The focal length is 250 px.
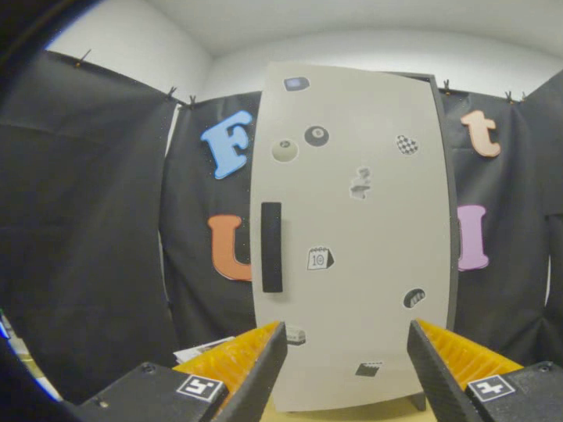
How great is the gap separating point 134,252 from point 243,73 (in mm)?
1507

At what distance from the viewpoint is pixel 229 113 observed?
46.04 inches

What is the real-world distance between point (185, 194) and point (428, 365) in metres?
1.201

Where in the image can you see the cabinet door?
(351, 238)

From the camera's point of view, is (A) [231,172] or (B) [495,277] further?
(A) [231,172]

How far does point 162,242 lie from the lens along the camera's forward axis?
1.135 metres

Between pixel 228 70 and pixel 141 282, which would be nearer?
pixel 141 282

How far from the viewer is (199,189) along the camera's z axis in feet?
3.777

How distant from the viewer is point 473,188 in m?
0.762

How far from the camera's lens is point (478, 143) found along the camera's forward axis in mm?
759

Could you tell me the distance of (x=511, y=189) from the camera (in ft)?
2.272

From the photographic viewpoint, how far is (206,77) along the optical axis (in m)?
1.688

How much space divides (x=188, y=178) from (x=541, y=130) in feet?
5.440

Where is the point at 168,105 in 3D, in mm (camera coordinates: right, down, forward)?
(-671, -660, 1177)

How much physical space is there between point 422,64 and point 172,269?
1.901 metres

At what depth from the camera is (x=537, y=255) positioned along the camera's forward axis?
0.598 metres

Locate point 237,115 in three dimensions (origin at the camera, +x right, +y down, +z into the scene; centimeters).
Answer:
(-24.1, -53.2, 114.4)
